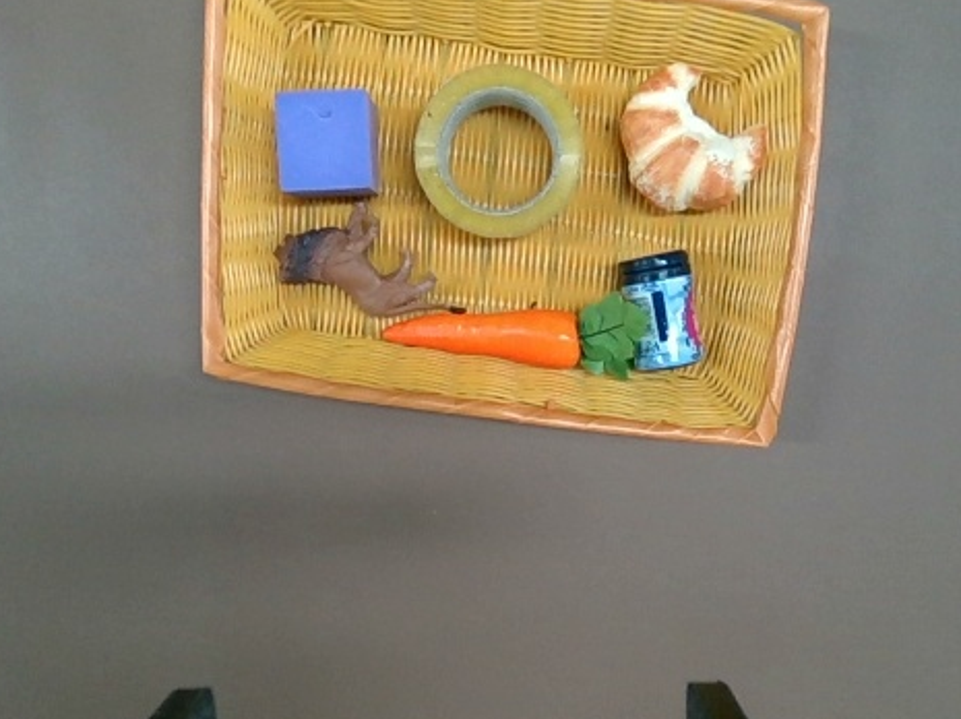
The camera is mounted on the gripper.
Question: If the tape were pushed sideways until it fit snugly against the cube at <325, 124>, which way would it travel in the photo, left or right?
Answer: left

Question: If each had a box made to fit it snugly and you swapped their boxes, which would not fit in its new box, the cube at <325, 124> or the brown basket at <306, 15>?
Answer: the brown basket

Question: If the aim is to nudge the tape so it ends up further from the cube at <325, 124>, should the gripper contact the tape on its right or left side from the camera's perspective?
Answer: left

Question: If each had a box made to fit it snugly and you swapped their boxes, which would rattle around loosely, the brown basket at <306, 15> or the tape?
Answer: the tape

